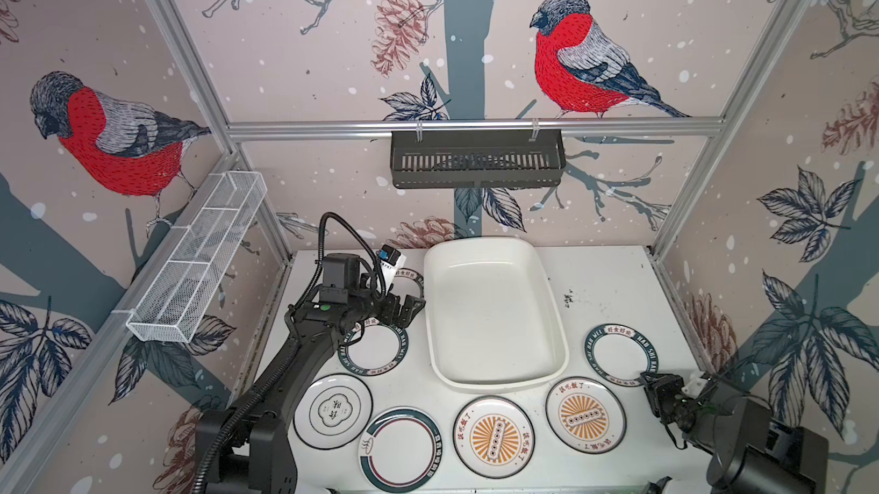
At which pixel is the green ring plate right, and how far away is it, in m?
(620, 355), 0.993 m
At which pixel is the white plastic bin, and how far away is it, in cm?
(494, 321), 105.9 cm
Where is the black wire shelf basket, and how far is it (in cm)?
(421, 159), 95.6 cm
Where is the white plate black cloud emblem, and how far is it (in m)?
(332, 411), 0.905 m
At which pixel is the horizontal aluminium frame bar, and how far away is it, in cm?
(686, 126), 94.9 cm
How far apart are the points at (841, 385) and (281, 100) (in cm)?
124.5
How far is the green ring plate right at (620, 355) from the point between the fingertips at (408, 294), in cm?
56.3
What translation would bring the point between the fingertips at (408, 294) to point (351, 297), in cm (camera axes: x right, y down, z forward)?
-8.7, 0.1, -15.2
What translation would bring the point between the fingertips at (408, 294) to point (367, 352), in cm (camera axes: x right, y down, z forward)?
-12.0, 15.2, 14.5
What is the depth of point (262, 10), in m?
0.78
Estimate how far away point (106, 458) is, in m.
0.65
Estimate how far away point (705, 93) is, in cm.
90.3
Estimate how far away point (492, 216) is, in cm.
119.5
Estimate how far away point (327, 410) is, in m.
0.91
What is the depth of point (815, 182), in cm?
70.4
